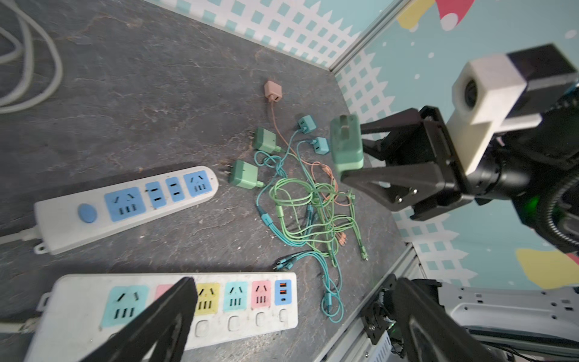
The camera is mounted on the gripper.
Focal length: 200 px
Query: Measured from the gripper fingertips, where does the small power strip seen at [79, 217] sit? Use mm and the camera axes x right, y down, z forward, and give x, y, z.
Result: (-233, -6, 127)
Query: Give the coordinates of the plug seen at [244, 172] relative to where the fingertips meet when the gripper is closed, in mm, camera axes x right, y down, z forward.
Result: (-90, -54, 282)
